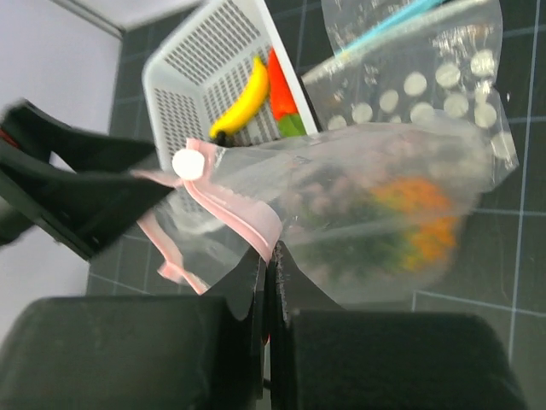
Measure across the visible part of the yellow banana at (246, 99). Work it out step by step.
Physical size ≈ 12.7 cm
Opposite edges: (225, 133), (266, 69)
Size in the image = sqrt((266 - 225)^2 + (133 - 69)^2) = 76 px
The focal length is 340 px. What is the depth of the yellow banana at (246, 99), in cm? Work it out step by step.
Distance from the camera = focal length * physical size / size in the image = 340 * 12.7 / 76 = 56.8 cm
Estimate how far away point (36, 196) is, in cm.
22.5
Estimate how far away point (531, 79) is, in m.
0.383
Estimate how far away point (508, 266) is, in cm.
37.6
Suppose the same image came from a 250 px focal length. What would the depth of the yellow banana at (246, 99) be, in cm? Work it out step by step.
Distance from the camera = focal length * physical size / size in the image = 250 * 12.7 / 76 = 41.8 cm
